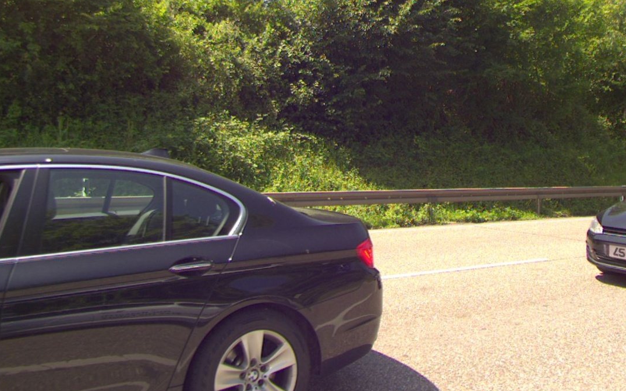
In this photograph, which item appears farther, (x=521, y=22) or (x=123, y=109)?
(x=521, y=22)

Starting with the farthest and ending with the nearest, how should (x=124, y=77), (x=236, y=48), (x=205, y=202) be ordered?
1. (x=236, y=48)
2. (x=124, y=77)
3. (x=205, y=202)

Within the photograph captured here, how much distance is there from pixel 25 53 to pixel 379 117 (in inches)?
386

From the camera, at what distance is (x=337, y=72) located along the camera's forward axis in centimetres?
1582

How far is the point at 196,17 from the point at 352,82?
4.69 meters

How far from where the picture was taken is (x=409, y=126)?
1871cm

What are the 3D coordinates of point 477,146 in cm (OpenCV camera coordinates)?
(535, -155, 1866)

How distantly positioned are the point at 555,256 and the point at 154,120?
978 centimetres

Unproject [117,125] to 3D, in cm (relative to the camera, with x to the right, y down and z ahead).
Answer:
(-453, -156, 1318)

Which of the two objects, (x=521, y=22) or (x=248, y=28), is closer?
(x=248, y=28)

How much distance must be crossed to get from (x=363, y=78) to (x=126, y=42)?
7.50m

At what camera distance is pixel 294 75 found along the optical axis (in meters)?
17.2

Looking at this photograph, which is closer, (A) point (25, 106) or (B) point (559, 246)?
(B) point (559, 246)

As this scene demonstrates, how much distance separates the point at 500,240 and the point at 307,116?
25.3ft

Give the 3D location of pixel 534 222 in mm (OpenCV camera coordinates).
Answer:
(4854, 555, 12701)

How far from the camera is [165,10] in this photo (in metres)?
14.5

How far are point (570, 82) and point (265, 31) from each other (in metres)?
12.0

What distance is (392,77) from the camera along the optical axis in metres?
18.4

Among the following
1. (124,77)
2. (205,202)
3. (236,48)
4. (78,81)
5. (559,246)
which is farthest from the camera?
(236,48)

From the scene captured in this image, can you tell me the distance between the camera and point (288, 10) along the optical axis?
16.5 meters

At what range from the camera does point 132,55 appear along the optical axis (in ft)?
46.3

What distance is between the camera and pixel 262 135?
49.9 ft

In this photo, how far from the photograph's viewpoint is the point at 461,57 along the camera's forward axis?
18240 mm
